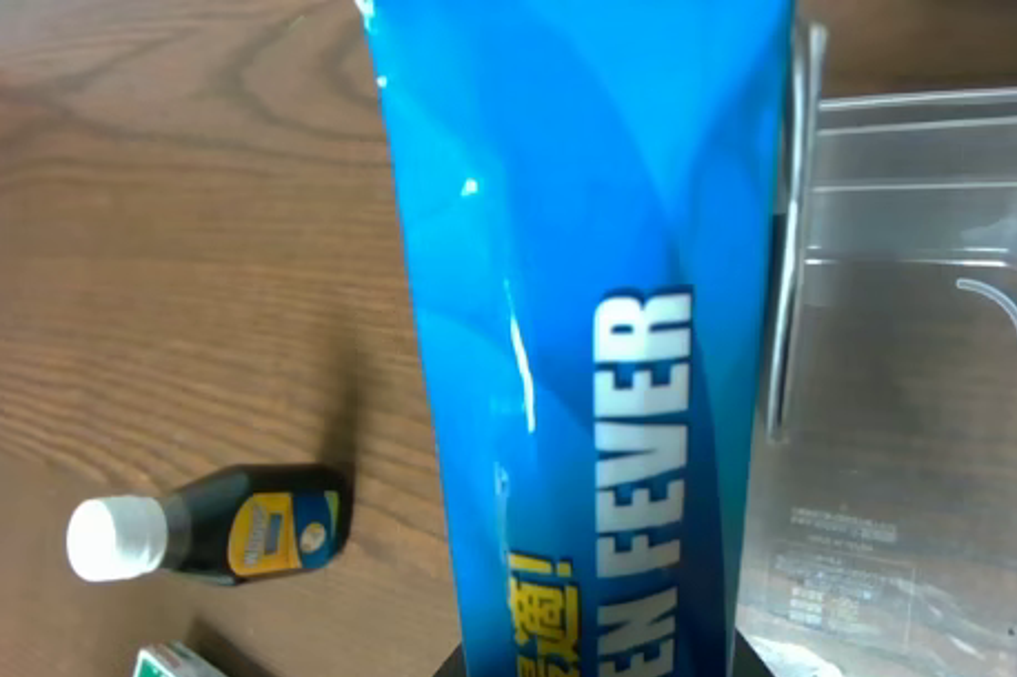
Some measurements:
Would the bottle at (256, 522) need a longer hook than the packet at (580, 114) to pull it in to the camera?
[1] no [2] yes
2
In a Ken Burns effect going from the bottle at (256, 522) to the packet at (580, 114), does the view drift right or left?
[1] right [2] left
1
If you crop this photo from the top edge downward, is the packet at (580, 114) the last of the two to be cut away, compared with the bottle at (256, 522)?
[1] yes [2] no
2
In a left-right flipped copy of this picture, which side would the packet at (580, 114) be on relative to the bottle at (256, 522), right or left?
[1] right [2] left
2
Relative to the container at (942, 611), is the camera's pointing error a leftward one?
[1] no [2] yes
2
